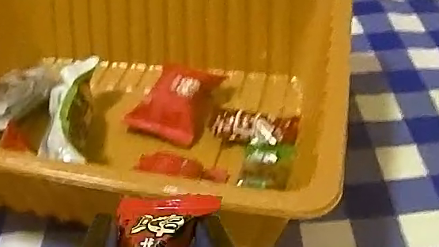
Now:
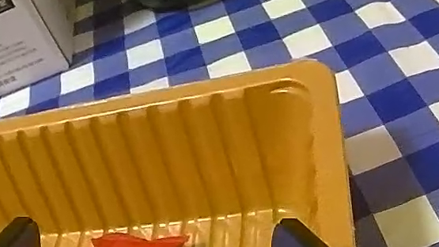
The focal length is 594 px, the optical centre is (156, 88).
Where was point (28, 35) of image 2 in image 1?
out of view
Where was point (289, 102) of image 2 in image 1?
[320, 4]
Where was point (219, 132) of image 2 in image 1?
[267, 12]
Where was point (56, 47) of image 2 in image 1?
out of view
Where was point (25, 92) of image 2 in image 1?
out of view
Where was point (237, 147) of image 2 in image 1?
[277, 26]
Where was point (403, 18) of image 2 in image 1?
out of view
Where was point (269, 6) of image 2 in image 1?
out of view
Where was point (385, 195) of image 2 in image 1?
[365, 88]
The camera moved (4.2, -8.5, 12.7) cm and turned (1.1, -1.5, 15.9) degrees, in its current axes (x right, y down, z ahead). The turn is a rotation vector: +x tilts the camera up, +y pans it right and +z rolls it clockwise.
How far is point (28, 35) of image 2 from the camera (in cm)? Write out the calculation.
In image 1: out of view, so can't triangulate
Estimated depth ≈ 44.4 cm
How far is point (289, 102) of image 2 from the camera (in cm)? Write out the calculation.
In image 1: (320, 4)
Lens distortion: too large to triangulate
Estimated depth ≈ 25.4 cm
